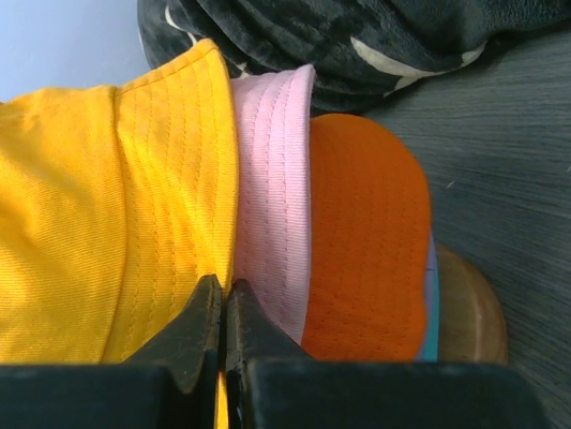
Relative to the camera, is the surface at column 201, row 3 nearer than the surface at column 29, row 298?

no

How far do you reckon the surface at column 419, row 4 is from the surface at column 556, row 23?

approx. 7.6 centimetres

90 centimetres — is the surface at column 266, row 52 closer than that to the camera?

yes

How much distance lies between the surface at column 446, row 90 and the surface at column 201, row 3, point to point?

approx. 20.1 centimetres

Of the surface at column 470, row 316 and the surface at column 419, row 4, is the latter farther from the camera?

yes

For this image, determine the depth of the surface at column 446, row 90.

approx. 37.9 centimetres

